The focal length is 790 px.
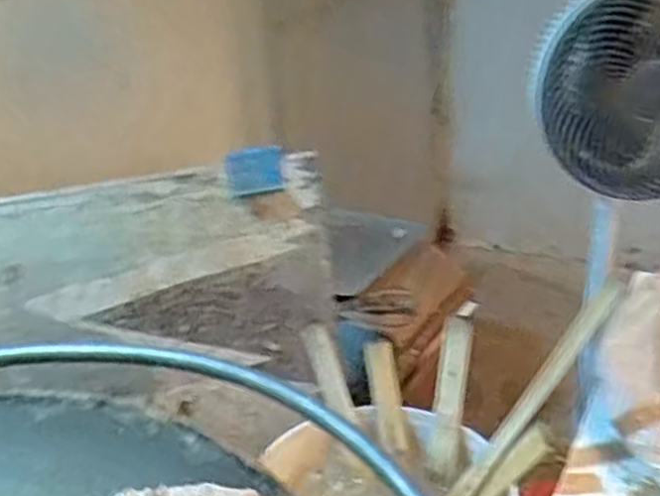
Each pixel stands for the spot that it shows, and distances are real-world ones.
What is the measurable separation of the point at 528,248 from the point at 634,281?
1.65 meters

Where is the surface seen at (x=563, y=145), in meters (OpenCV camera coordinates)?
(0.311, -0.137, 1.049)

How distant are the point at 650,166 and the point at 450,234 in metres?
1.75

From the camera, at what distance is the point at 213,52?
151.0 centimetres

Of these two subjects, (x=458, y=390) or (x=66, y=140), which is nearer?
(x=458, y=390)

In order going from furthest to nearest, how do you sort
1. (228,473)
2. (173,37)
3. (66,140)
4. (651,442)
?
1. (173,37)
2. (66,140)
3. (651,442)
4. (228,473)

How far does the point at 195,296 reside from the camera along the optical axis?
3.283 ft

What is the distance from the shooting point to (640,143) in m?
1.04

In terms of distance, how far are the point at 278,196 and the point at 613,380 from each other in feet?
1.50

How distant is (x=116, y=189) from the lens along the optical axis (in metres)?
0.94

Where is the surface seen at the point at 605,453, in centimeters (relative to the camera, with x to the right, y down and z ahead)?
(30.2, 22.5, 85.4)

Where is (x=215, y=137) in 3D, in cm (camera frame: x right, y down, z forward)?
(-22.0, -21.3, 152.1)

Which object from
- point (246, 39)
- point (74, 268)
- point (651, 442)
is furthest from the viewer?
point (246, 39)

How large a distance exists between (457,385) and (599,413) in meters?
0.17

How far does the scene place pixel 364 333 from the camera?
50.28 inches

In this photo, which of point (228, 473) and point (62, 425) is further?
point (62, 425)

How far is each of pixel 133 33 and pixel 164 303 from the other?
541 millimetres

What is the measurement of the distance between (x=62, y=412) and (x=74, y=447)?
0.05 metres

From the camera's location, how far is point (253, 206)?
0.98 m

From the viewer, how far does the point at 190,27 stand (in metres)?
1.43

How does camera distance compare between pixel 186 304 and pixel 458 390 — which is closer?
pixel 458 390

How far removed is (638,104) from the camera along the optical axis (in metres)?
1.03

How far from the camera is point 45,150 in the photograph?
3.909 ft
